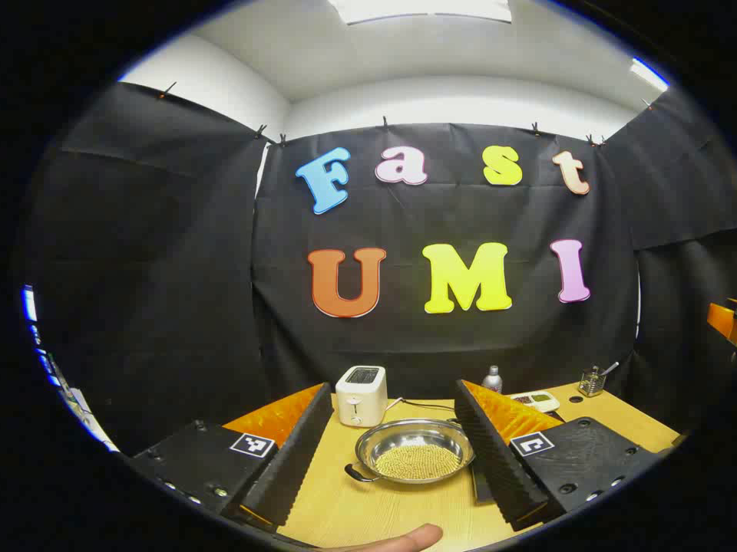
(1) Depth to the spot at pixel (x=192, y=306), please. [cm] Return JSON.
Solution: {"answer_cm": 70.7}
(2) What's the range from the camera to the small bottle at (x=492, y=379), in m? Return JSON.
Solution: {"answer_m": 0.549}
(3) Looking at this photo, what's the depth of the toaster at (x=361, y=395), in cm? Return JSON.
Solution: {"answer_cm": 54.6}
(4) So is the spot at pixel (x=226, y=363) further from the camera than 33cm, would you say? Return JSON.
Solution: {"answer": true}
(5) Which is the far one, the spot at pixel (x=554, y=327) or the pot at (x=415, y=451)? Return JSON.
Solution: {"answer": "spot at pixel (x=554, y=327)"}
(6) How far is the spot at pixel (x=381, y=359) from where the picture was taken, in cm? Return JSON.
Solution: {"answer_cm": 86.6}
